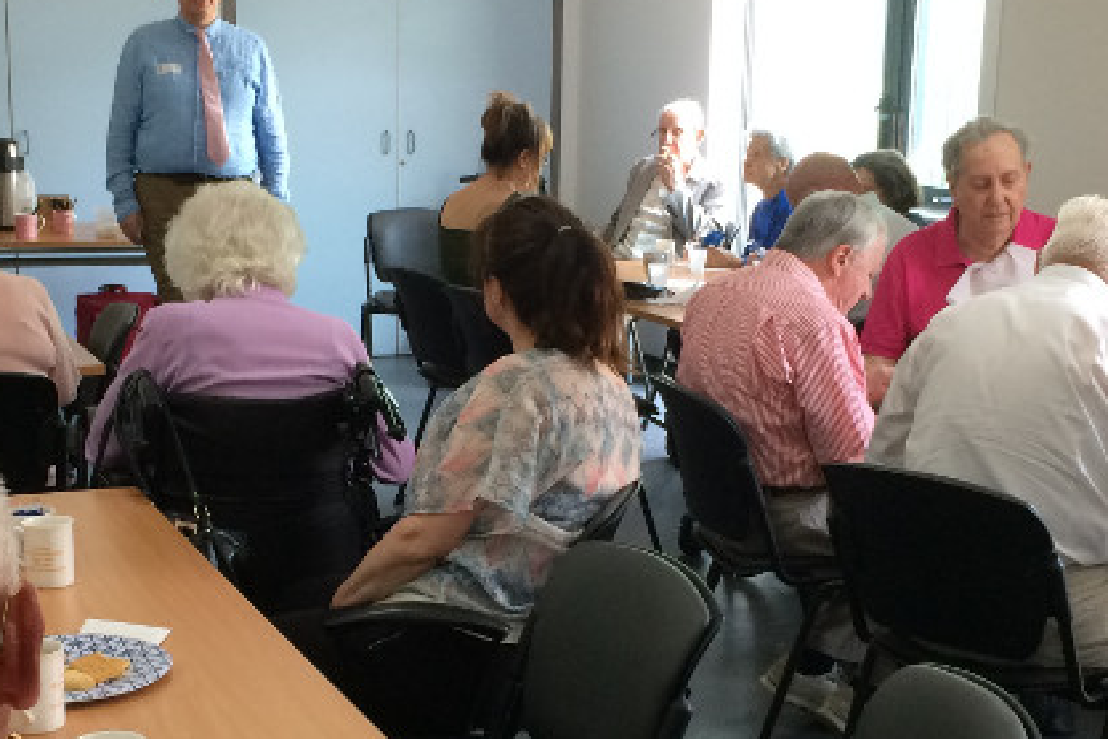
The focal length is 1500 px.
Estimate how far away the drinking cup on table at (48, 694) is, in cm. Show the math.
Edges: (57, 638), (17, 735)
Actual size ≈ 12.6 cm
Apparent size = √((57 - 17)² + (735 - 638)²) = 105 px
Depth = focal length × actual size / apparent size = 1500 × 12.6 / 105 = 180.0 cm
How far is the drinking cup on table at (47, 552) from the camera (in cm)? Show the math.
Edges: (47, 514), (47, 589)
Actual size ≈ 11.6 cm
Apparent size = 589 - 514 = 75 px
Depth = focal length × actual size / apparent size = 1500 × 11.6 / 75 = 232.0 cm
